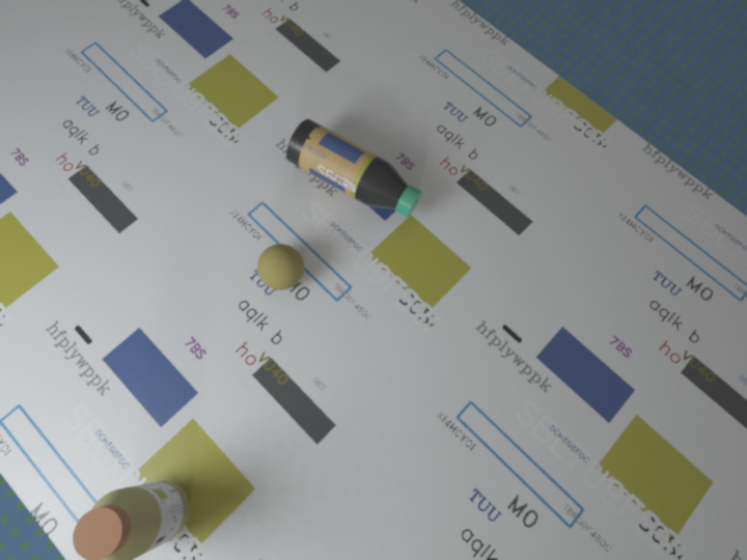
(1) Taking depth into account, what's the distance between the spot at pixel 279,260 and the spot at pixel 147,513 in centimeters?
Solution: 21 cm
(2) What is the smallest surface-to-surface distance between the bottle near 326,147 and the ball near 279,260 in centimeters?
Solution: 8 cm
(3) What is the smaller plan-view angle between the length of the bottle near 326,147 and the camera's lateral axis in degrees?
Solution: 31°
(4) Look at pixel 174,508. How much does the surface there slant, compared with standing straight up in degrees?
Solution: 0°
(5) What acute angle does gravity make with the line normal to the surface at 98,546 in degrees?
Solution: 0°
